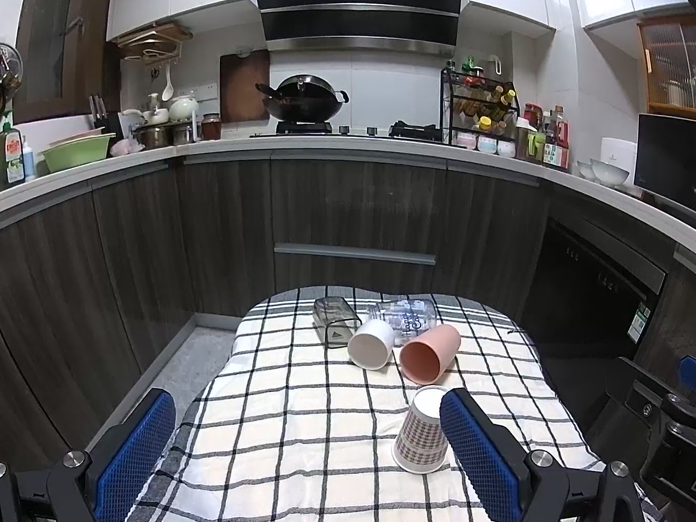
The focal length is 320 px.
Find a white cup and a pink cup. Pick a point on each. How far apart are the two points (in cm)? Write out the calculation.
White cup: at (370, 347), depth ≈ 48.9 cm
Pink cup: at (426, 356), depth ≈ 48.2 cm
Offset across the image ≈ 9.2 cm
Depth offset = 48.9 - 48.2 = 0.7 cm
Distance = √(offset across the image² + depth offset²) = √(9.2² + 0.7²) = 9.2 cm
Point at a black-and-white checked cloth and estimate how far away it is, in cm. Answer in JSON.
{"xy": [280, 510], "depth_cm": 29.3}
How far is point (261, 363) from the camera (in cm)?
51.6
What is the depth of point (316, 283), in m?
1.211
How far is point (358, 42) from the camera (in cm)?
110.3
